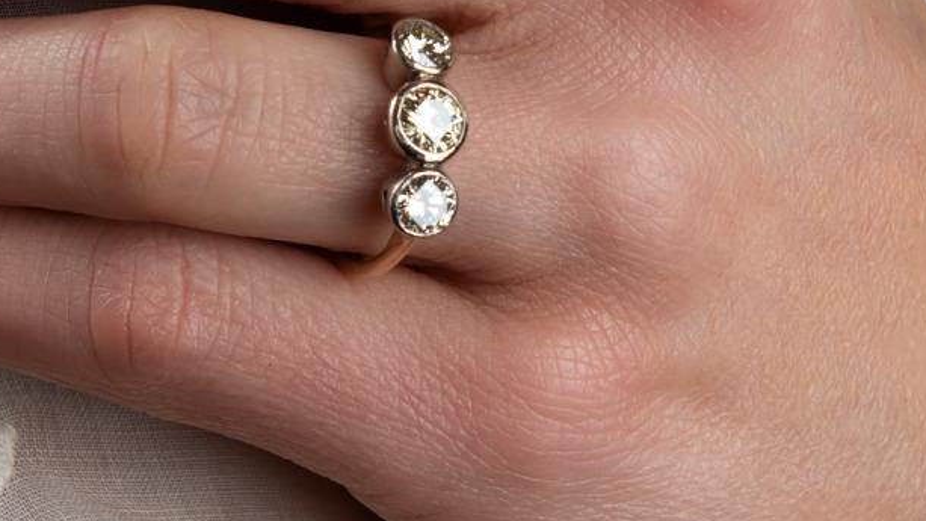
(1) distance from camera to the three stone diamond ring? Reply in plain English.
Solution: Approximately 22.1 cm.
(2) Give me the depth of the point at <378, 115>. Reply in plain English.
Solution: Its depth is about 22.5 cm.
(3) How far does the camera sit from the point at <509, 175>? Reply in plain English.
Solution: The depth is 22.8 cm.
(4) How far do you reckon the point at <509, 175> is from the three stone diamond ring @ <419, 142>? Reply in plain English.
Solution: 1.0 cm
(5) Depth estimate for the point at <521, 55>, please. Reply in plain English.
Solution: 23.1 cm.
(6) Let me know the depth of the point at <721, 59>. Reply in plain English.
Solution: I'd say 24.0 cm.
